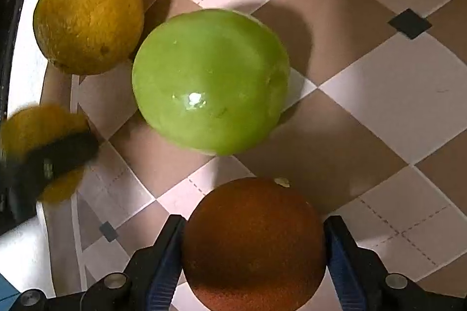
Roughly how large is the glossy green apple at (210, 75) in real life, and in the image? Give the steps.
Physical size ~ 4.8 cm
Endpoints: (192, 148), (227, 10)
Size in the image = sqrt((227 - 192)**2 + (148 - 10)**2) = 142 px
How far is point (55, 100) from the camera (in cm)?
19.2
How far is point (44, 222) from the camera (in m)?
0.204
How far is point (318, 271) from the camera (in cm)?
9.1
